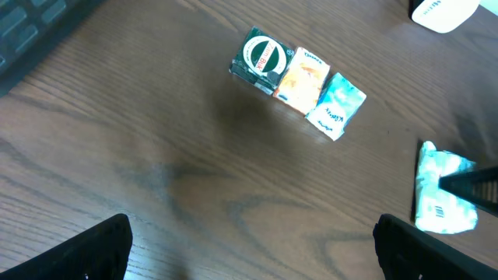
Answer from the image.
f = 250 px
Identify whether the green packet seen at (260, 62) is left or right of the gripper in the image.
Right, as far as I can tell.

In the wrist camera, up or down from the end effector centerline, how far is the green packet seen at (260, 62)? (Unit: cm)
Move 2.3 cm up.

